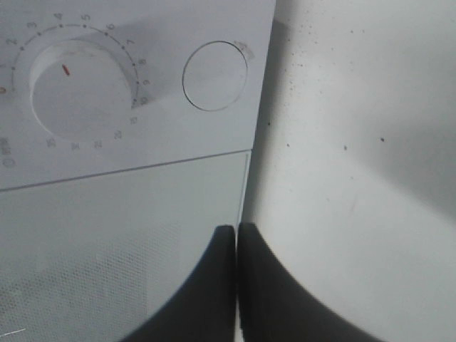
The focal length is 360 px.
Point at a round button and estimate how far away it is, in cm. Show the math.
Location: (215, 75)
Endpoints: (191, 100), (239, 53)
Size in pixels = √((239 - 191)² + (100 - 53)²) = 67 px
Physical size ≈ 3.2 cm
Distance from the camera = focal length · physical size / size in pixels = 360 · 3.2 / 67 = 17.2 cm
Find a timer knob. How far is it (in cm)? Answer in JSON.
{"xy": [82, 89], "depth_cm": 13.4}
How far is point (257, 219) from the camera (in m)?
0.23
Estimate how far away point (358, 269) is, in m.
0.15
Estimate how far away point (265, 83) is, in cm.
21.1
